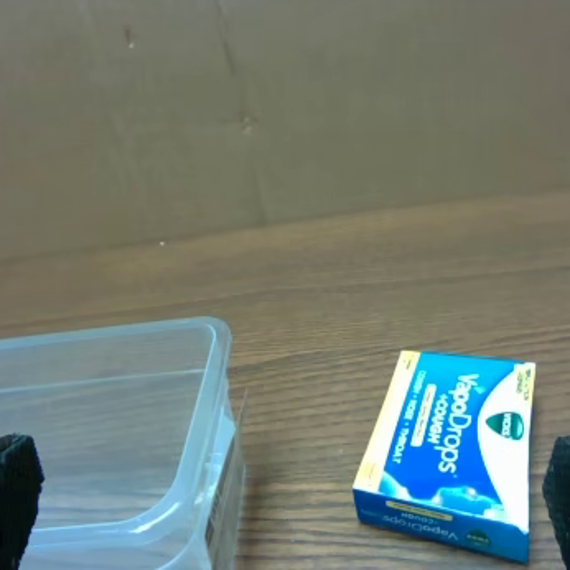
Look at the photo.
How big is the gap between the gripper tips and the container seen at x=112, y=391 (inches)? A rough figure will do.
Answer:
10
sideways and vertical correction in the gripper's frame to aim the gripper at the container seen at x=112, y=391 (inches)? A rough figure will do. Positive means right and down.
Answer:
[-4, 5]
